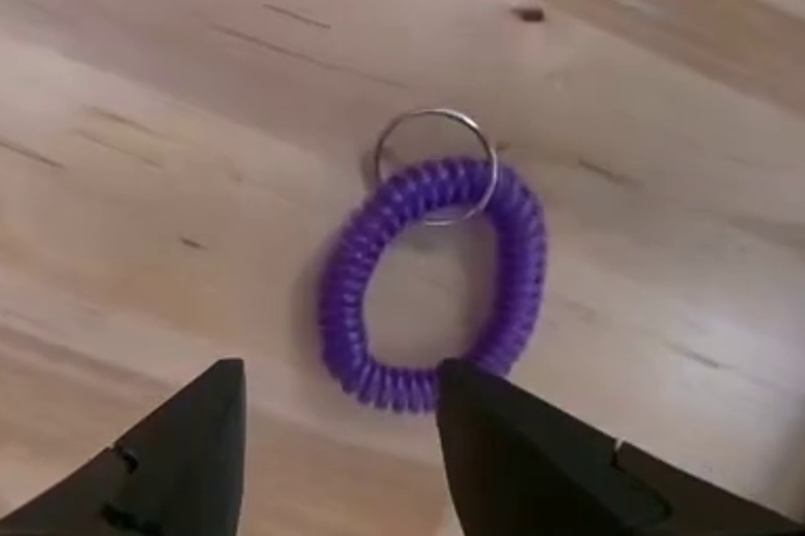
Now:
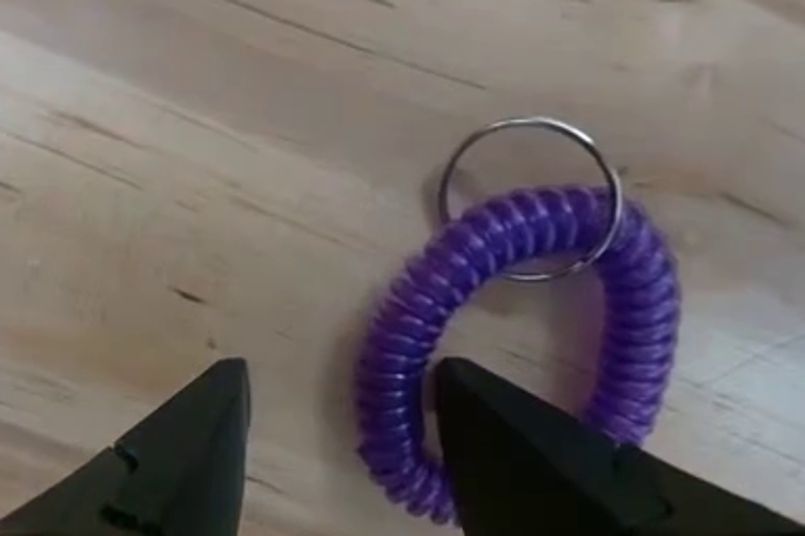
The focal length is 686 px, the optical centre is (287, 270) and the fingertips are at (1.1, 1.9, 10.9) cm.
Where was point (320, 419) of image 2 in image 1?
[288, 335]
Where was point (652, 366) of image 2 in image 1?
[530, 286]
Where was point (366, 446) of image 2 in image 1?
[326, 351]
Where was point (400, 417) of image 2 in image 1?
[350, 327]
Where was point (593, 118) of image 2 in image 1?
[479, 106]
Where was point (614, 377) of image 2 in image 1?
[505, 297]
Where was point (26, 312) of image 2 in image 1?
[70, 258]
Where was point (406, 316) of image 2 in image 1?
[350, 252]
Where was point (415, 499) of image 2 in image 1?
[362, 389]
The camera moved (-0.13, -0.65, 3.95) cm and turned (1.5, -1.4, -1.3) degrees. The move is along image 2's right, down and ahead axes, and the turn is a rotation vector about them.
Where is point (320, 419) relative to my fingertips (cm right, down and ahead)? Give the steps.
In image 1: (288, 335)
Lens distortion: small
Without the rotation = (288, 335) rotated by (-1.5, 1.4, 1.3) degrees = (303, 353)
Disparity in y = 353 - 419 = -66 px
Pixels from centre = 353 - 270 = 83 px
Depth = (focal length * move down - pixels from centre * move ahead) / disparity = (686 * (-0.65) - 83 * 3.95) / (-66) = (-445.9 - 327.85) / (-66) = -773.75 / (-66) = 11.7 cm
Right of the camera = (x - centre x) * depth / focal length = (320 - 287) * 11.7 / 686 = 0.6 cm
Down from the camera = (y - centre y) * depth / focal length = (419 - 270) * 11.7 / 686 = 2.5 cm
From the fingertips = (right, down, depth) - fingertips = (0.6, 2.5, 11.7) - (1.1, 1.9, 10.9) = (-0.5, 0.6, 0.8) cm
Between the fingers? yes
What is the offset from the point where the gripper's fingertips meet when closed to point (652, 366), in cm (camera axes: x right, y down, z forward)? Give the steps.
In image 1: (530, 286)
Lens distortion: small
Without the rotation = (530, 286) rotated by (-1.5, 1.4, 1.3) degrees = (549, 310)
Disparity in x = 549 - 652 = -103 px
Pixels from centre = 549 - 287 = 262 px
Depth = (focal length * move right - pixels from centre * move ahead) / disparity = (686 * (-0.13) - 262 * 3.95) / (-103) = (-89.18 - 1034.9) / (-103) = -1124.08 / (-103) = 10.9 cm
Right of the camera = (x - centre x) * depth / focal length = (652 - 287) * 10.9 / 686 = 5.8 cm
Down from the camera = (y - centre y) * depth / focal length = (366 - 270) * 10.9 / 686 = 1.5 cm
From the fingertips = (right, down, depth) - fingertips = (5.8, 1.5, 10.9) - (1.1, 1.9, 10.9) = (4.7, -0.4, 0.0) cm
Between the fingers? maybe
